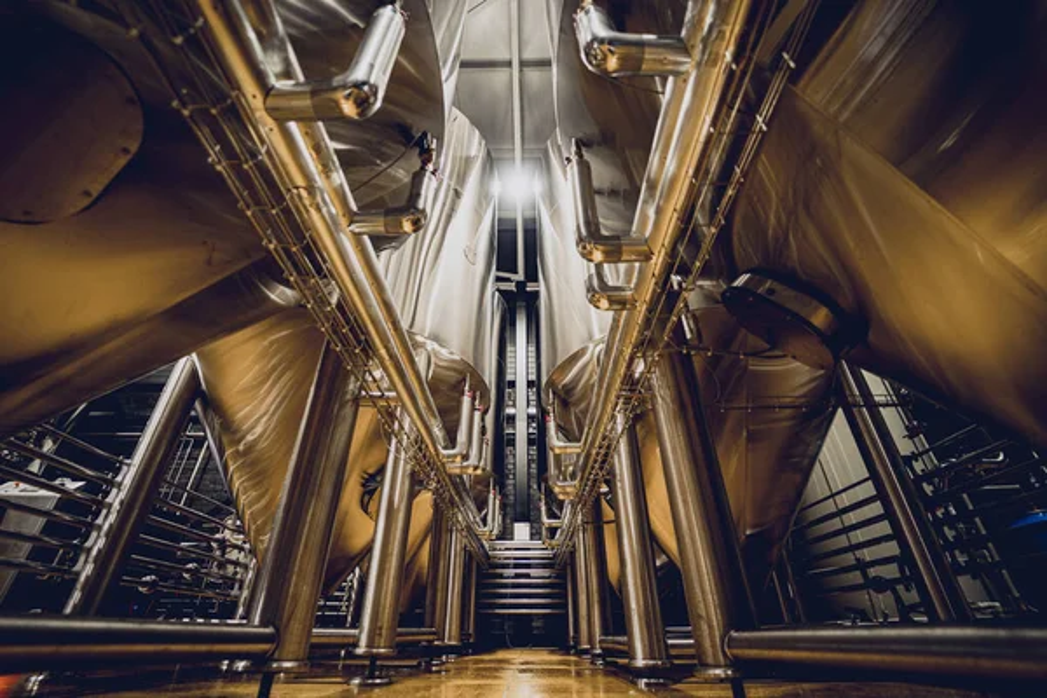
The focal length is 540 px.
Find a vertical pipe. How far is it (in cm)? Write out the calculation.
Pixel: (307, 513)
Edge pixels: (276, 663), (339, 356)
Span in pixels = sqrt((339 - 276)^2 + (663 - 356)^2) = 313 px
Physical span: about 220.0 cm
Depth = focal length * physical span / span in pixels = 540 * 220.0 / 313 = 379.6 cm
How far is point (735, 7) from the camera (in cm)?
214.0
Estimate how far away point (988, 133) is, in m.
2.30
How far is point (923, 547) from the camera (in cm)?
469.4
